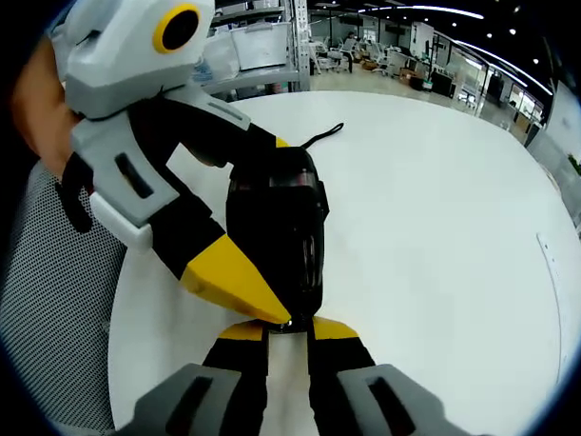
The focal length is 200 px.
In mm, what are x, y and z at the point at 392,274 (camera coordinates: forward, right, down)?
(135, 78, 43)

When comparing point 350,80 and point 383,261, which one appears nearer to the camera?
point 383,261

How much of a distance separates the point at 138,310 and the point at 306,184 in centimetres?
17.5

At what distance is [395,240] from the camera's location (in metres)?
0.154

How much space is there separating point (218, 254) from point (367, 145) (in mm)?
241

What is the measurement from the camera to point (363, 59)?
3.407 m

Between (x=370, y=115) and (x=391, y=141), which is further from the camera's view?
(x=370, y=115)

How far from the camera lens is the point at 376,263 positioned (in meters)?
0.143

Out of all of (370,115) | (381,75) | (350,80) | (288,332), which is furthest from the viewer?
(381,75)

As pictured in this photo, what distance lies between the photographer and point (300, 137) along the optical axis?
0.850 feet

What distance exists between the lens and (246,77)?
2.291 feet

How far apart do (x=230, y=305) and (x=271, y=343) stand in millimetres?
61

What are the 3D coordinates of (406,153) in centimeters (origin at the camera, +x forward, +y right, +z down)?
(23.0, 15.6, -8.8)

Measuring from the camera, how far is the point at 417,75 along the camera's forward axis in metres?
2.783

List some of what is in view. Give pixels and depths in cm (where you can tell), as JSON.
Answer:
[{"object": "mesh chair", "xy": [49, 303]}, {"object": "case", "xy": [279, 223], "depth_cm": 8.3}]

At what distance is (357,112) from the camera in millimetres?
311

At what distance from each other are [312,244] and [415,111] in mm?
438

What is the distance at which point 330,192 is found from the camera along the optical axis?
19.1cm
